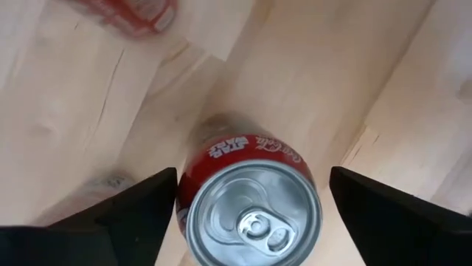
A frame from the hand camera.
my fingertips and the can at column 249, row 206: how far apart? A rough figure will do.
about 2 cm
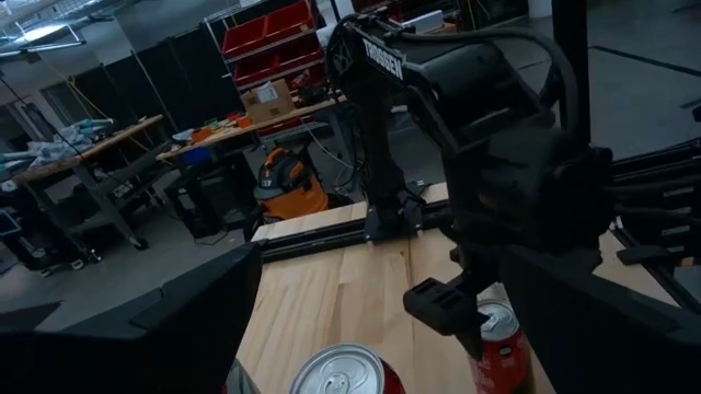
my fingertips and the can at column 344, row 370: how far apart? A rough figure will do.
about 11 cm
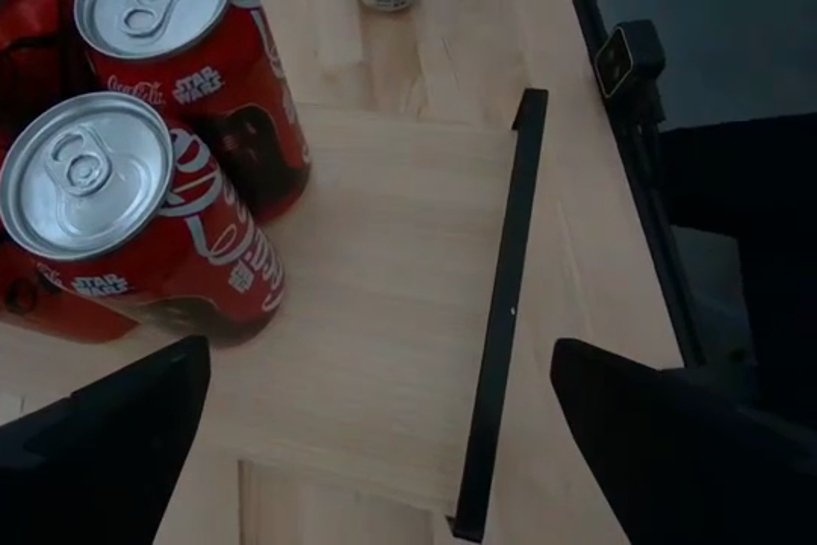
my fingertips and the thin dark bar at column 530, row 118: how far apart? A rough figure will do.
about 17 cm
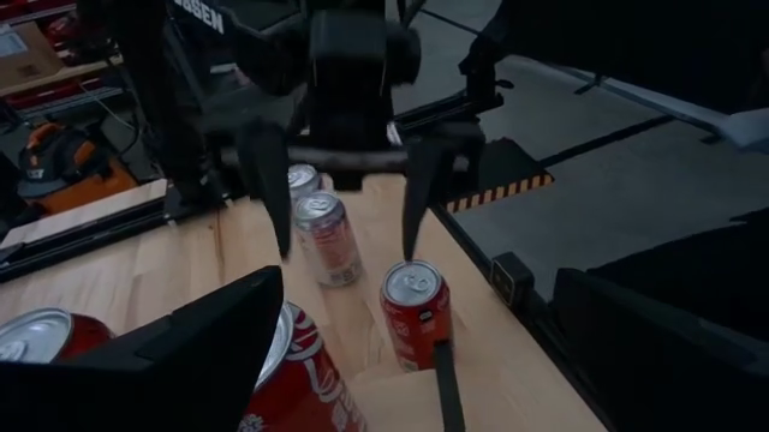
my fingertips and the red can at column 49, row 335: how far apart? A rough figure will do.
about 19 cm
